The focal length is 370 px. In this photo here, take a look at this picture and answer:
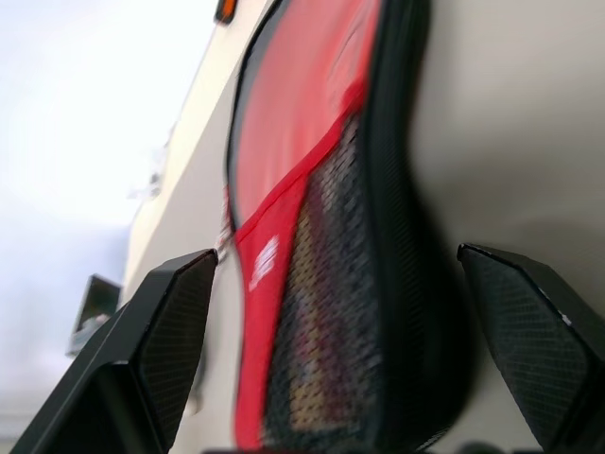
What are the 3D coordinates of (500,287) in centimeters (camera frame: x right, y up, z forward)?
(4.4, -1.3, 8.1)

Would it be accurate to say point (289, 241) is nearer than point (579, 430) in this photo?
No

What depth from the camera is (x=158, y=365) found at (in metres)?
0.065

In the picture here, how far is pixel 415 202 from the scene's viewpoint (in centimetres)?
10.7

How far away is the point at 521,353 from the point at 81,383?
80mm

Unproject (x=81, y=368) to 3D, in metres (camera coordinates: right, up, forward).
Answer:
(-0.034, -0.022, 0.058)

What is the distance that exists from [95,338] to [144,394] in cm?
1.3

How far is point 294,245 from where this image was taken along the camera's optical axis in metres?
0.140

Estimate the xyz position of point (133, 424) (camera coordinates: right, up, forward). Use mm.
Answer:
(-28, -33, 62)

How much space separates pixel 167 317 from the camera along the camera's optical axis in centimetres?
6.9

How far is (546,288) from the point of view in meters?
0.069

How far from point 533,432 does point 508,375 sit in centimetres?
1.1

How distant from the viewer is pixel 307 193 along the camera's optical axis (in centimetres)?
13.9

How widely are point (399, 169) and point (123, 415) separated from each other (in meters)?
0.087

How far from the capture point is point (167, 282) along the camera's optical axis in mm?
74

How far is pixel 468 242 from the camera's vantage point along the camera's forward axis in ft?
0.330

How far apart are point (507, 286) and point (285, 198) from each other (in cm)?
9.5

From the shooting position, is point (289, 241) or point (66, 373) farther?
point (289, 241)

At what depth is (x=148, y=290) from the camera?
0.073m
